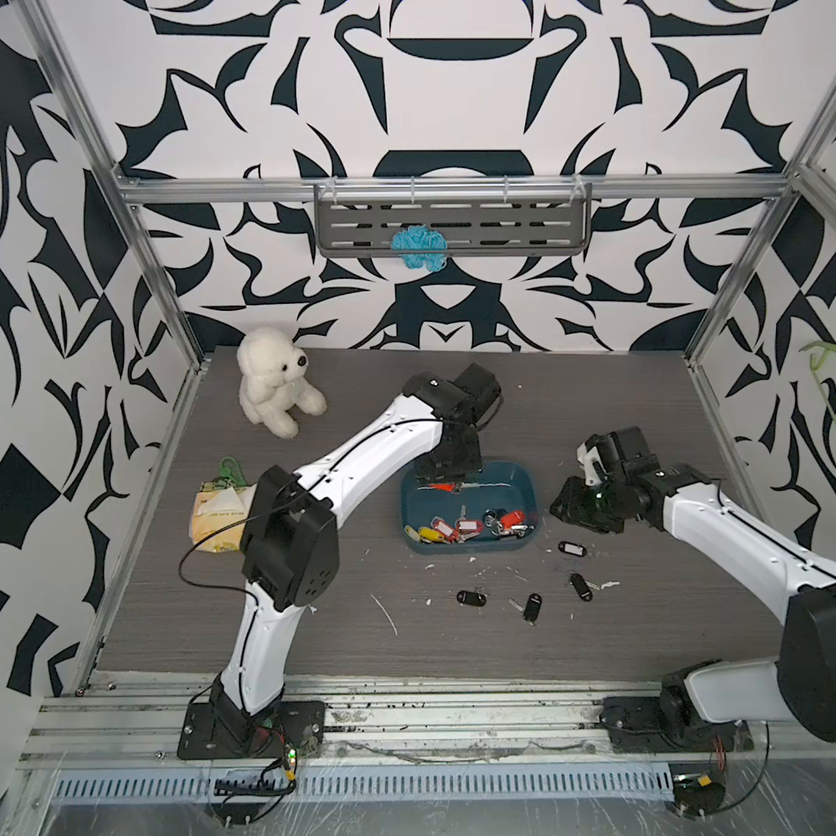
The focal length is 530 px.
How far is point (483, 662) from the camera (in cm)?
81.7
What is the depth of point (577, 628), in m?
0.853
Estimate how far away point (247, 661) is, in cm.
60.0
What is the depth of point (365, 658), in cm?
81.6
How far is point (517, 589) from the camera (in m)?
0.891
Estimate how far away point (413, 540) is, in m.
0.918
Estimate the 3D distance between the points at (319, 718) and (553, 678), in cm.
35.1
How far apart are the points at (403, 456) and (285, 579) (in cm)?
17.7
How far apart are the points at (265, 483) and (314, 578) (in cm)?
10.7
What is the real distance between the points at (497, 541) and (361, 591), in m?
0.249
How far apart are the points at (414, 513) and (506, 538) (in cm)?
17.0
